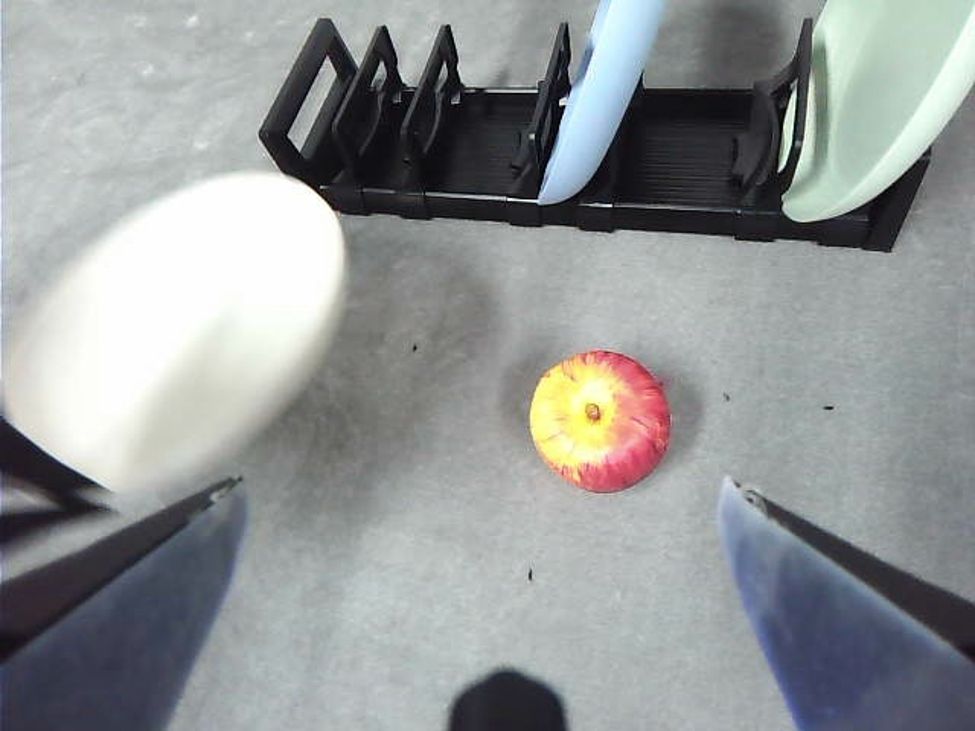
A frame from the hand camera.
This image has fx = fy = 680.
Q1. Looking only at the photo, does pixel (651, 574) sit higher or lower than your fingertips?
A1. Lower

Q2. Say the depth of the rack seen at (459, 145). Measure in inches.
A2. 20 in

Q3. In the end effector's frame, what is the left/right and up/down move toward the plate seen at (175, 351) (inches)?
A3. Left by 6 in, then down by 2 in

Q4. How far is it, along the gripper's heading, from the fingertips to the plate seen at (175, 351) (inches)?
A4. 8 in

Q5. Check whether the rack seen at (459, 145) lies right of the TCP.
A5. No

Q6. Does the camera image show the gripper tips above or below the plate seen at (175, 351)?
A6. Below

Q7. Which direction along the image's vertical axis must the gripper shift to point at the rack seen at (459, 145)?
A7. Up

